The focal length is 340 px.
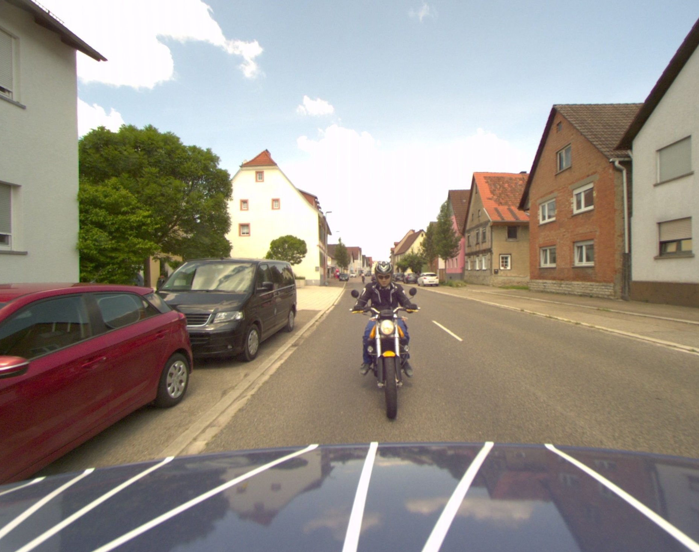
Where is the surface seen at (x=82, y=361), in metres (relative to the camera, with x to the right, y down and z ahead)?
(-2.23, 0.72, 3.08)

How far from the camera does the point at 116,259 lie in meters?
9.77

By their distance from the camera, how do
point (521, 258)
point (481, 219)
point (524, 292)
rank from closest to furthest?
point (524, 292), point (521, 258), point (481, 219)

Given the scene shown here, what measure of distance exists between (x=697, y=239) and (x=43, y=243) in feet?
59.6

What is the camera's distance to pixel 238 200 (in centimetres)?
3819

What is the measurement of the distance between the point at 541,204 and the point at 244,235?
96.7ft

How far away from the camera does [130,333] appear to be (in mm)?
3710

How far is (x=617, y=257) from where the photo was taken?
541 inches

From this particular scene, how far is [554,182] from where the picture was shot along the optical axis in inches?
734

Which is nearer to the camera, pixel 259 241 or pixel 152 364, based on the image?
pixel 152 364

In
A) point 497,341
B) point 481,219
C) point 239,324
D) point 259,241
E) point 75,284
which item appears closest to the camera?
point 239,324

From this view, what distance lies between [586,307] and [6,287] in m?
17.3

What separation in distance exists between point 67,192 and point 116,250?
1823mm

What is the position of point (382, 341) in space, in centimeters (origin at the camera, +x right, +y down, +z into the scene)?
(39, 73, 380)

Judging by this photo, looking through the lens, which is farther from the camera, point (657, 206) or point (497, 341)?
point (657, 206)

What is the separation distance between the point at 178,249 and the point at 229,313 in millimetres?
8503

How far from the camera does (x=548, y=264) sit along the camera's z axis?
19926mm

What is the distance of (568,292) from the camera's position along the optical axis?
56.9 ft

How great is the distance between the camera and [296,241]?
31.0m

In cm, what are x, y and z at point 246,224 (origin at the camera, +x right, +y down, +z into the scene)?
(-1102, -572, 3819)

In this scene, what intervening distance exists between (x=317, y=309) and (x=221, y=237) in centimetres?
544

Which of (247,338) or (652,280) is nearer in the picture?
(247,338)

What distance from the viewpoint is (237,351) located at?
5.61 metres
